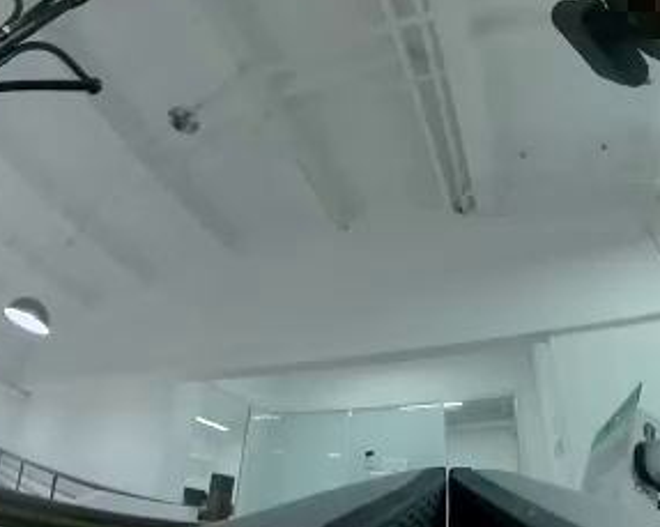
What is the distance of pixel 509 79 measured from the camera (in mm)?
2368

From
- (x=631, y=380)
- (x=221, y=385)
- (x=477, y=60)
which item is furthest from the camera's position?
(x=221, y=385)

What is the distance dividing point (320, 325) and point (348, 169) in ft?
5.12

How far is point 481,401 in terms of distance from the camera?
13.794 feet

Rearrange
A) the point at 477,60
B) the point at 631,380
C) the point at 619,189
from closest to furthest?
1. the point at 631,380
2. the point at 477,60
3. the point at 619,189

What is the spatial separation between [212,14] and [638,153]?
386.8 cm

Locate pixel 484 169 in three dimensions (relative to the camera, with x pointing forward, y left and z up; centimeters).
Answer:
(289.7, -134.1, 89.3)

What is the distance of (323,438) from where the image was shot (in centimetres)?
495.8

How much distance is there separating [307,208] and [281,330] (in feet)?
4.54

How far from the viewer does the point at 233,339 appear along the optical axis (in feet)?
12.49

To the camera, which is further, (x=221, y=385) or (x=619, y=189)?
(x=221, y=385)

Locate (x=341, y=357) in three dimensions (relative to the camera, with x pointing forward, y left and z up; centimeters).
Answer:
(303.4, -7.9, -82.6)

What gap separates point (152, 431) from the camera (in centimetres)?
416.1

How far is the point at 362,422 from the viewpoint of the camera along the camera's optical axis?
482.0cm

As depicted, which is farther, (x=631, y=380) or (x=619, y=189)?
(x=619, y=189)

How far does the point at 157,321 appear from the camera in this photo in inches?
185.73

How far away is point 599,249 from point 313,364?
2.82 metres

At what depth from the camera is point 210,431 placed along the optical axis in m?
4.94

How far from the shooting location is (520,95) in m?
2.43

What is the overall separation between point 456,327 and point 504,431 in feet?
9.72

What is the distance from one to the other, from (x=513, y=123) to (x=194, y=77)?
9.209ft

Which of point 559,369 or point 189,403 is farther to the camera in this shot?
point 189,403

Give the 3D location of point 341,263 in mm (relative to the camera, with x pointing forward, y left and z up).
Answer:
(3685, -115, 2)
